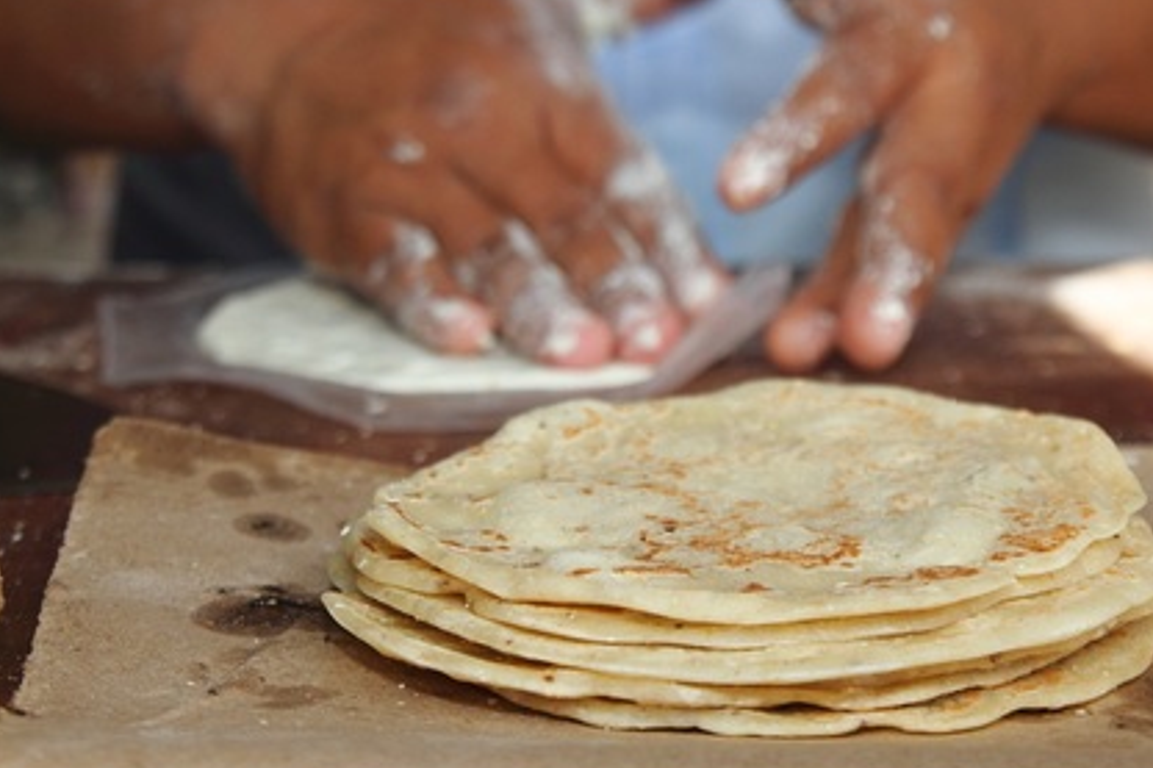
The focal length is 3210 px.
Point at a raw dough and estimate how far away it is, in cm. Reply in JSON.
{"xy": [370, 345], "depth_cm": 83.7}
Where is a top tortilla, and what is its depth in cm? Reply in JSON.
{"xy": [766, 503], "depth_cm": 67.7}
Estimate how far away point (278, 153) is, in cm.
86.2
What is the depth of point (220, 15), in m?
0.88
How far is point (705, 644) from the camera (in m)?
0.62
